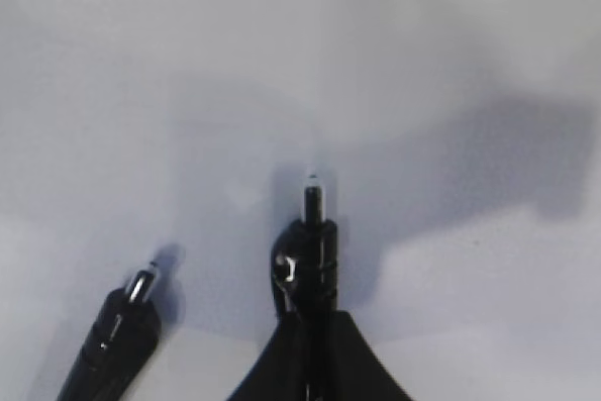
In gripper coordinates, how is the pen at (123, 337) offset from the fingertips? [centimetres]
4.5 cm to the left, 0.0 cm down, 0.2 cm back

